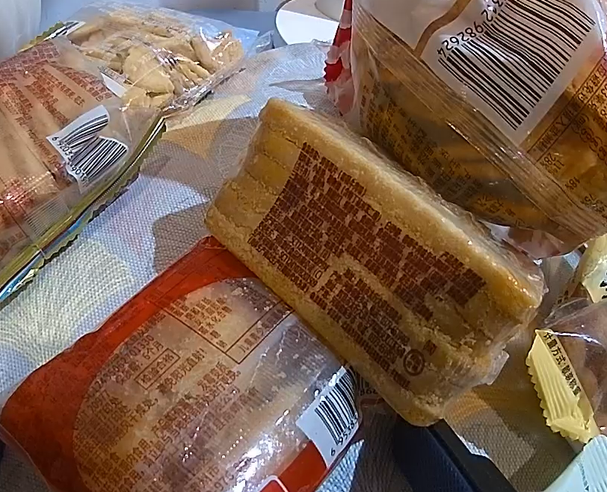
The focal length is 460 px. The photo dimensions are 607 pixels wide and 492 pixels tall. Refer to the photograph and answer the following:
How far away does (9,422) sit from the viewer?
0.072 metres

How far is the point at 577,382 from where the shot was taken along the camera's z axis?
0.315 feet

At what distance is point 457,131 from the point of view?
0.256 ft

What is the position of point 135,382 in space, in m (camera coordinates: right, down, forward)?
(-0.030, 0.025, 0.076)

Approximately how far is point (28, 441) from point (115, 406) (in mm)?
21

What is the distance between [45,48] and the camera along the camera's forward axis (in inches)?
5.46

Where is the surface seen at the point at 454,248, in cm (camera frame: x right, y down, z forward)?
(2.6, 0.0, 7.7)

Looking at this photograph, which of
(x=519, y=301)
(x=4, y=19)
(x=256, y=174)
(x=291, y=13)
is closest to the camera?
(x=519, y=301)

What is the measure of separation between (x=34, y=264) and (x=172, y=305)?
0.058 meters

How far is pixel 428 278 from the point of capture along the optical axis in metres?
0.079

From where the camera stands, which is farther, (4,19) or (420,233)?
(4,19)

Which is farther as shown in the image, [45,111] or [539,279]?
[45,111]

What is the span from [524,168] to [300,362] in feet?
0.178

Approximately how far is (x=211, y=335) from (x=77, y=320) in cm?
5.3

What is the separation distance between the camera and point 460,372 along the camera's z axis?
0.078 m

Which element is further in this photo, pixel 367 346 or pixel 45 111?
pixel 45 111

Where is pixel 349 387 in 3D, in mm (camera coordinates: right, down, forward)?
(10, 28, 88)

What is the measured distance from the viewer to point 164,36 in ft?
0.558

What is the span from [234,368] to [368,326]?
0.026 metres

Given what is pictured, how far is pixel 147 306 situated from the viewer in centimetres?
8.7

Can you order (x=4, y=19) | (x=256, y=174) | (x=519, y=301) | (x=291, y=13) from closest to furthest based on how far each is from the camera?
(x=519, y=301) < (x=256, y=174) < (x=4, y=19) < (x=291, y=13)

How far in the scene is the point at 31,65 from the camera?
13.0 centimetres
